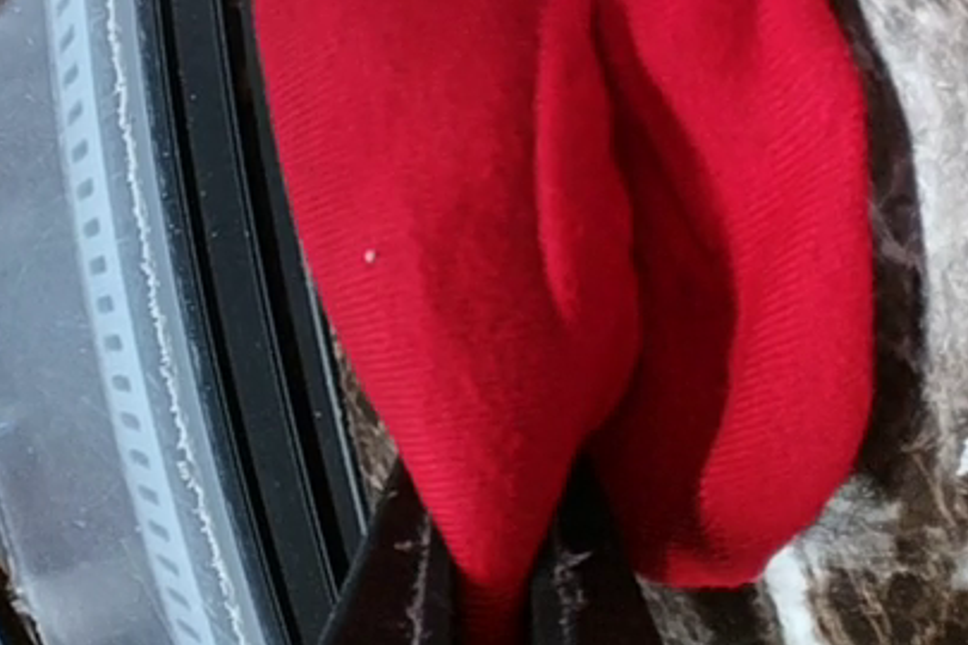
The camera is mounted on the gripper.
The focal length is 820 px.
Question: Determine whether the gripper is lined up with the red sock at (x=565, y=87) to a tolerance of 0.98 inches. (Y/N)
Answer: N

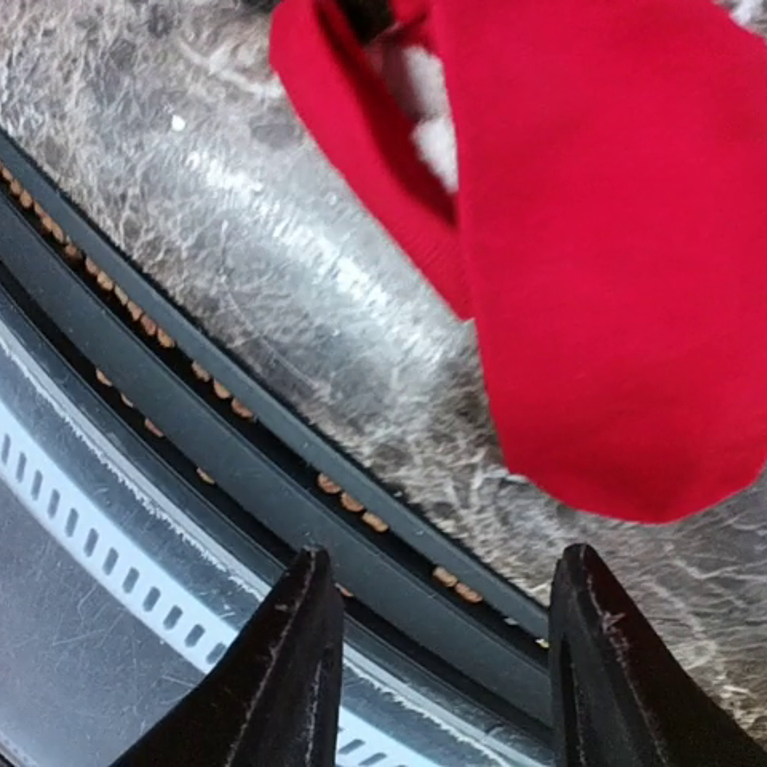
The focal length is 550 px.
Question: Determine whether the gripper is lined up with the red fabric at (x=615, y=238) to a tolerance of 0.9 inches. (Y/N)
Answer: N

